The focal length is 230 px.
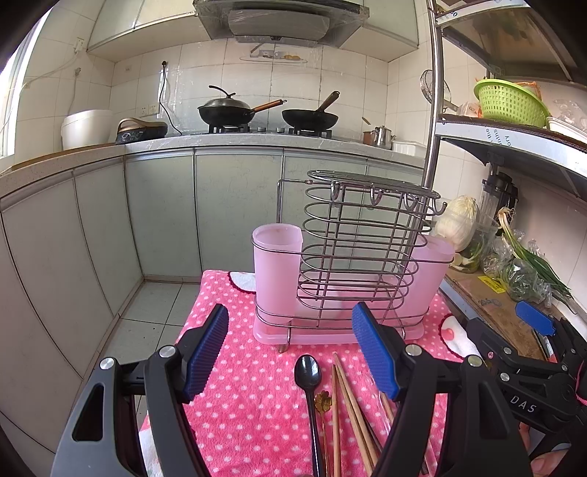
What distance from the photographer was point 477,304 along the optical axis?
1.190 ft

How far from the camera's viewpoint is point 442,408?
197mm

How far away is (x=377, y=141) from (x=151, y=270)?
1509mm

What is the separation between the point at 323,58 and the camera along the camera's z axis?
3.715 ft

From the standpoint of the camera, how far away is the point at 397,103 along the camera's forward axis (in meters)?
1.186

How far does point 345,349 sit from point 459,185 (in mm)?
952

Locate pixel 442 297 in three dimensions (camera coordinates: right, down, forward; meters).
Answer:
(0.327, 0.106, 0.400)

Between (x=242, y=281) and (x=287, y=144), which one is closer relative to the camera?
(x=242, y=281)

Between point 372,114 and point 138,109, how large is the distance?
66.89 inches

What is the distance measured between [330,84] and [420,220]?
149.8cm

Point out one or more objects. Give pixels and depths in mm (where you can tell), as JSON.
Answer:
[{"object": "pink dotted towel", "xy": [239, 396], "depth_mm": 227}, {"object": "wire utensil rack", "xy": [352, 257]}, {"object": "black spoon", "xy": [309, 374], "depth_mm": 258}, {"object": "small gold spoon", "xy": [324, 400], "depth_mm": 228}]

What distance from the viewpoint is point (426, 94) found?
18.55 inches

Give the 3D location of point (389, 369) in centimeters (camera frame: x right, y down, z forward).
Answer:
(3.6, 4.4, 6.8)

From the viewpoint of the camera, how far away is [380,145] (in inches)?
45.73

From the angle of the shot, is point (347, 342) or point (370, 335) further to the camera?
point (347, 342)

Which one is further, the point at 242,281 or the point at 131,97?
the point at 131,97

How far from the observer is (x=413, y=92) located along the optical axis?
0.987m

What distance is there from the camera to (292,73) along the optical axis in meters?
1.174
